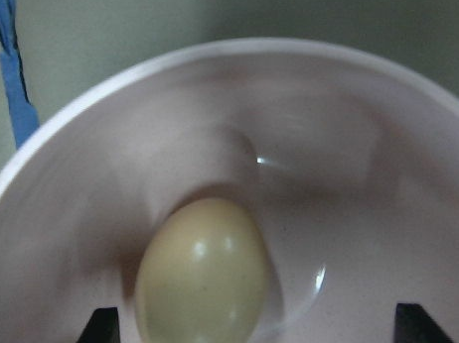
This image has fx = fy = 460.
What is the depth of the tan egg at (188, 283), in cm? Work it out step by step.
Physical size ≈ 4.3 cm
Endpoints: (139, 269), (263, 304)
Size in pixels = √((263 - 139)² + (304 - 269)²) = 129 px
Depth = focal length × physical size / size in pixels = 460 × 4.3 / 129 = 15.3 cm
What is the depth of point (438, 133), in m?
0.114
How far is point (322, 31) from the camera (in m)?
0.171
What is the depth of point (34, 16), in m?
0.166
